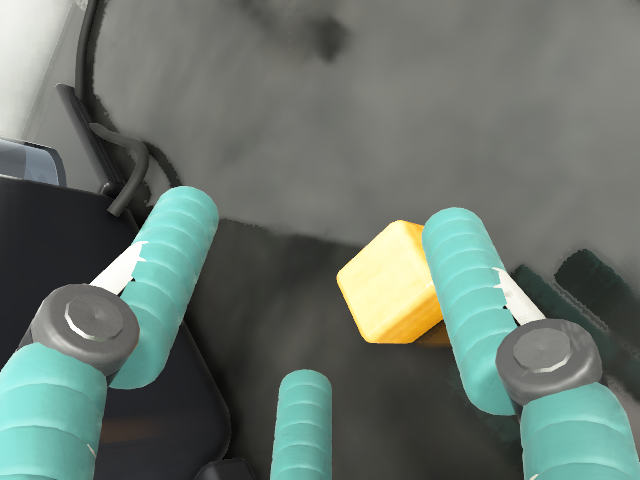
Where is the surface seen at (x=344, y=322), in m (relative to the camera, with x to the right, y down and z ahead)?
(0.008, 0.027, 0.192)

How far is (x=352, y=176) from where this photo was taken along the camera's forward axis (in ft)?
0.65

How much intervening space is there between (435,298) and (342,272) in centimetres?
3.0

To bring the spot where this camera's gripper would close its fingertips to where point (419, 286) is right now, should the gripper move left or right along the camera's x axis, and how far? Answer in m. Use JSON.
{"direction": "right", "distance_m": 0.026}

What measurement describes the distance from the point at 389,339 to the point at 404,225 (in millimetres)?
32

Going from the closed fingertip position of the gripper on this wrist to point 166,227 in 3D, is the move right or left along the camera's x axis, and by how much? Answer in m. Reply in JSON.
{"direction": "left", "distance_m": 0.027}

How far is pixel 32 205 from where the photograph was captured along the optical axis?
0.829ft

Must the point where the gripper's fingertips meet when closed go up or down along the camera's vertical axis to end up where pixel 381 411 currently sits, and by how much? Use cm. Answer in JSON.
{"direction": "down", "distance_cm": 3.6}

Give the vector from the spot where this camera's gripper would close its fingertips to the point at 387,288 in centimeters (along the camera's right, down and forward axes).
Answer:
(1.9, -0.3, 2.4)

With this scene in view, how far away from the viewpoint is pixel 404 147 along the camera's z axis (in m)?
0.18

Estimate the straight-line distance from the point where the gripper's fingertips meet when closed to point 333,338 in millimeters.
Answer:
68

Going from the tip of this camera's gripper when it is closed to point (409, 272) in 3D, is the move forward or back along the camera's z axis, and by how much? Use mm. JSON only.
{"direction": "forward", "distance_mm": 20}

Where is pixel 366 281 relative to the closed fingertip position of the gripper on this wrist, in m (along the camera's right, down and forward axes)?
(0.014, -0.005, 0.030)

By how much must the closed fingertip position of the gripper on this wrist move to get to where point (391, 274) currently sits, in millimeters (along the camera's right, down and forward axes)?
(20, -7, 24)

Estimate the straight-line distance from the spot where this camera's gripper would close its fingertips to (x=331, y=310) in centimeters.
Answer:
6.9

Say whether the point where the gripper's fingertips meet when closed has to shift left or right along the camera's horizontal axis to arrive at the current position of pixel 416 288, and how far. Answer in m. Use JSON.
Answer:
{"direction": "right", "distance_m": 0.026}

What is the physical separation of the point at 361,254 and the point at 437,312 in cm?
2.6

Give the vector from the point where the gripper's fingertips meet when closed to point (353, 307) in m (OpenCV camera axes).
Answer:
(0.011, 0.003, 0.032)

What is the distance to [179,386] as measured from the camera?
21.1 centimetres

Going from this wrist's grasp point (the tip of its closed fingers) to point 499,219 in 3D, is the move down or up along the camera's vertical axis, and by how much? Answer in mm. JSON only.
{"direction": "up", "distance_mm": 22}
